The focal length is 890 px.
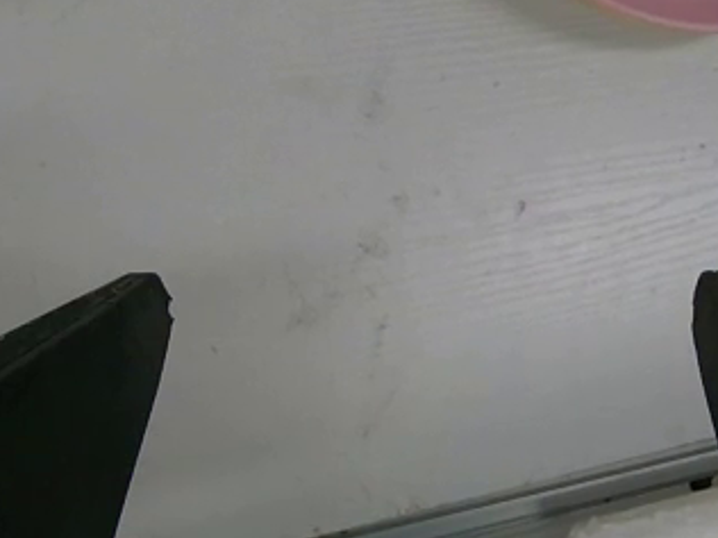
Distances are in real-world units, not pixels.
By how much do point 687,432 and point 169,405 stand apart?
202 millimetres

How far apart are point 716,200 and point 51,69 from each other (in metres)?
0.23

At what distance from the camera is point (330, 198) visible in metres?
0.30

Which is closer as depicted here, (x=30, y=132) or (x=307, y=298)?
(x=30, y=132)

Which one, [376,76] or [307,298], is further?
[307,298]

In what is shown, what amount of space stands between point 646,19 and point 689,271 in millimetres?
112

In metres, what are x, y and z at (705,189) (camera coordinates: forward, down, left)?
(0.318, -0.029, -0.129)

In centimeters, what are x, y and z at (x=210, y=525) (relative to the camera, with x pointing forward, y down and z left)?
(34.1, 9.3, 5.3)

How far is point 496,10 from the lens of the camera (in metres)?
0.28

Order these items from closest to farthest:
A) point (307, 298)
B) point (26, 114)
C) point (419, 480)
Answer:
point (26, 114) → point (307, 298) → point (419, 480)

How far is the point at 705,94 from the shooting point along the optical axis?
0.999 ft

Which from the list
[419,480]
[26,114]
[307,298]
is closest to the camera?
[26,114]

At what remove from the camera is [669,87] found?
30.2cm

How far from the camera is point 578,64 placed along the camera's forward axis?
295 millimetres

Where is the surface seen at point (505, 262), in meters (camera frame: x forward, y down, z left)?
(0.318, -0.003, -0.053)

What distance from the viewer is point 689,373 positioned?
1.133ft

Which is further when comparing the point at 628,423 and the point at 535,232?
the point at 628,423

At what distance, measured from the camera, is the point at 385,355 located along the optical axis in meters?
0.33

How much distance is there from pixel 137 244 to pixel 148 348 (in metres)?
0.15

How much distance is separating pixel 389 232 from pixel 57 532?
0.657ft

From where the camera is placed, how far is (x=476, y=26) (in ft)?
0.94

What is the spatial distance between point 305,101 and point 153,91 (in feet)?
0.15

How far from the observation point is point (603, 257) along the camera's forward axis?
322mm
